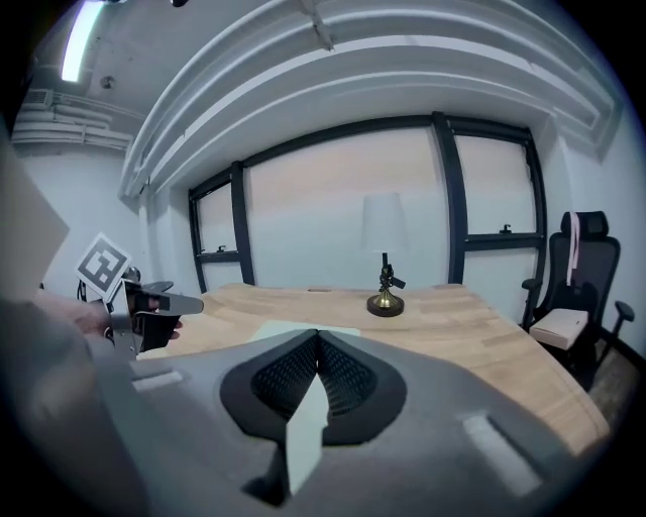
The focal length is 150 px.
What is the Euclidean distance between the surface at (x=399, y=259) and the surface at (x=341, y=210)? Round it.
Somewhere around 19in.
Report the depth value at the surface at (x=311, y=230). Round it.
42in from the camera.
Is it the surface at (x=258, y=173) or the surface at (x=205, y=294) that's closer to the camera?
the surface at (x=205, y=294)
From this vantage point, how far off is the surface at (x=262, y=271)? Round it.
Close to 51in.
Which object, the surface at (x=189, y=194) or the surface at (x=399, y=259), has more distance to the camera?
It would be the surface at (x=189, y=194).
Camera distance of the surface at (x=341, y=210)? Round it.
I'd estimate 39in.
